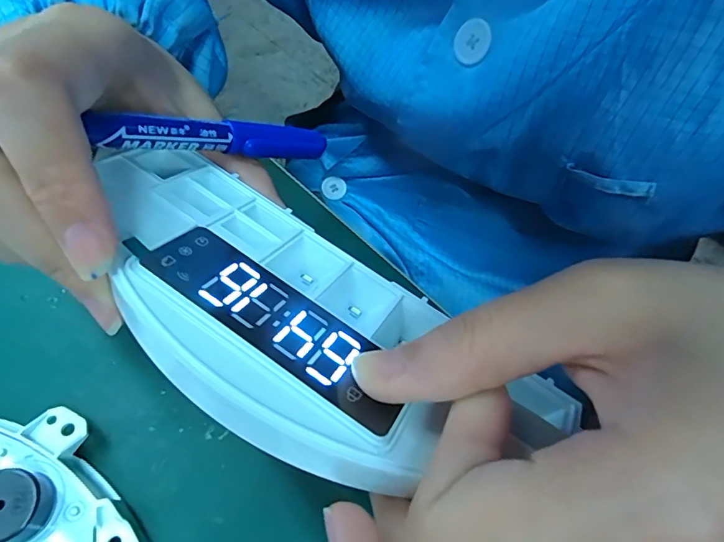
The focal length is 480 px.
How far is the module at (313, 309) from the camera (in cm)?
13.7
